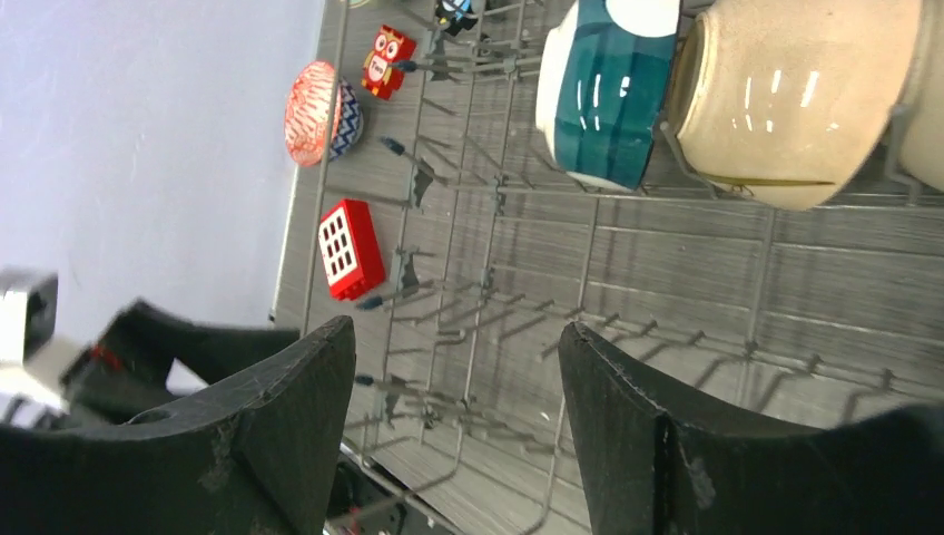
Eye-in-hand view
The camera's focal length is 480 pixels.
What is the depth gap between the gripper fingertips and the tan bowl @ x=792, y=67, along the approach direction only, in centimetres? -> about 12.2cm
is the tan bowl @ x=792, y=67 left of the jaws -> no
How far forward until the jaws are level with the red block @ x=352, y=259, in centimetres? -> about 27.2cm
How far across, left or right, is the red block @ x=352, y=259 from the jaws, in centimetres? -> left 12.2cm
